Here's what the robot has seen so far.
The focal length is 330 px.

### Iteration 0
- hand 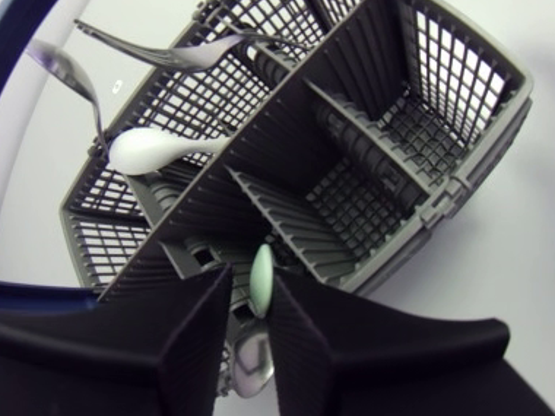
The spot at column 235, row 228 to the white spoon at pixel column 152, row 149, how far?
Approximately 66 millimetres.
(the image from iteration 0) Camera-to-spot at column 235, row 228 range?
Around 193 millimetres.

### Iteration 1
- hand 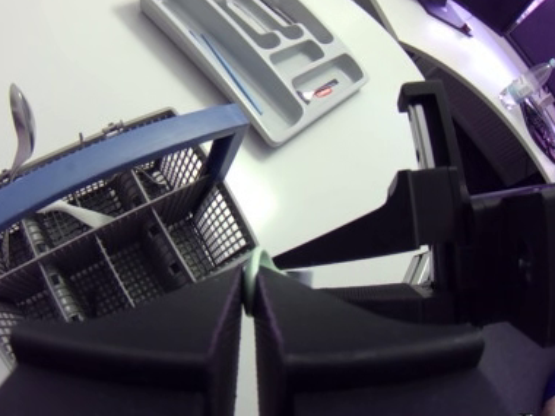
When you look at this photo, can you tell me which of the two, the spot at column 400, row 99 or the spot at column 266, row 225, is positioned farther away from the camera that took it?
That's the spot at column 266, row 225.
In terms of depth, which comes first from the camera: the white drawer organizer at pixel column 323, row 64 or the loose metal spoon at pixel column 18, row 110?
The loose metal spoon sits closer.
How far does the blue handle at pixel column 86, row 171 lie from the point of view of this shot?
I'd estimate 131 millimetres.
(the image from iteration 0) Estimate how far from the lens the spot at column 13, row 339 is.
Roughly 35 millimetres from the viewpoint.
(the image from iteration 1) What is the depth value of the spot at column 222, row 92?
Maybe 446 millimetres.
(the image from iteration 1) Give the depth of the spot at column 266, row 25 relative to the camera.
It's roughly 548 millimetres from the lens.
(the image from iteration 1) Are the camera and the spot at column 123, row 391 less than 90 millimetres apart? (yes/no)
Yes.
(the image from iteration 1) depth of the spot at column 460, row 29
Around 1111 millimetres.
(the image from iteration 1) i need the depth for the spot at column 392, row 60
I'd estimate 699 millimetres.
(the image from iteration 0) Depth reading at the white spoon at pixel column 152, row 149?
It's 169 millimetres away.
